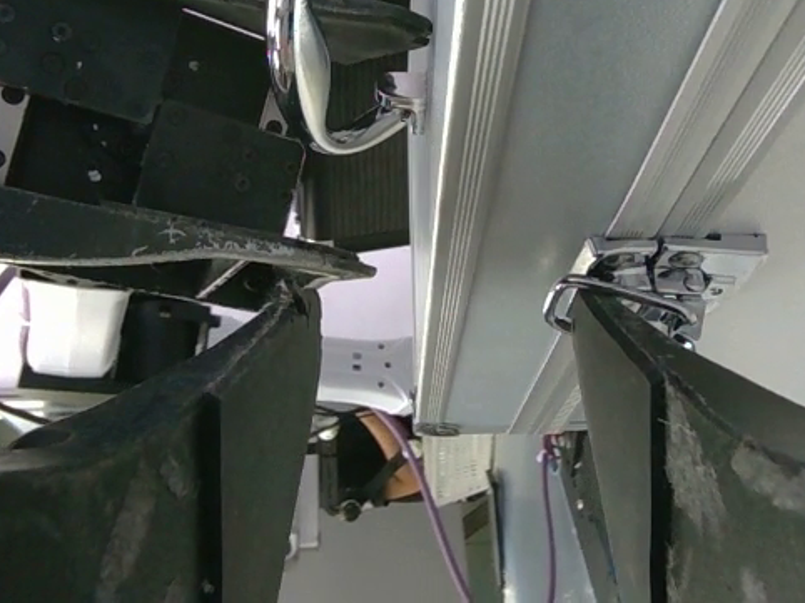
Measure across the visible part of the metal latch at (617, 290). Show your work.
Actual size: about 4.1 cm
Edge pixels: (551, 290), (735, 290)
Size in the image = 735 - 551 = 184 px
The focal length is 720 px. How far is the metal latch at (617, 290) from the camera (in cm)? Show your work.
Depth = focal length * actual size / size in the image = 720 * 4.1 / 184 = 16.0 cm
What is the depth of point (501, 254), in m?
0.146
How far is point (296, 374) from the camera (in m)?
0.126
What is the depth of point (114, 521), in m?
0.061
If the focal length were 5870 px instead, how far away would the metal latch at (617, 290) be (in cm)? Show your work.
Depth = focal length * actual size / size in the image = 5870 * 4.1 / 184 = 130.8 cm
